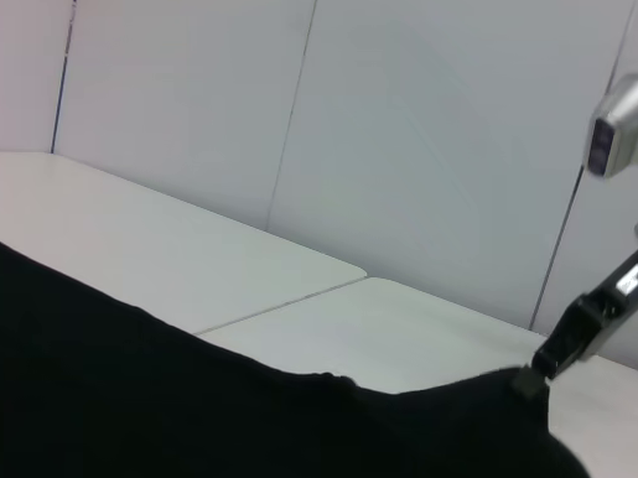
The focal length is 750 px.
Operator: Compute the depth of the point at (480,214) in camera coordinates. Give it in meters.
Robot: Roughly 0.859 meters.
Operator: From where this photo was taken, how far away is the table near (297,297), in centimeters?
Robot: About 76.1 centimeters from the camera.
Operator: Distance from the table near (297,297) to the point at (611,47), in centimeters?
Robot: About 40.7 centimeters.
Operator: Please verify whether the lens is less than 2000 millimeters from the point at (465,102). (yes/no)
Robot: yes
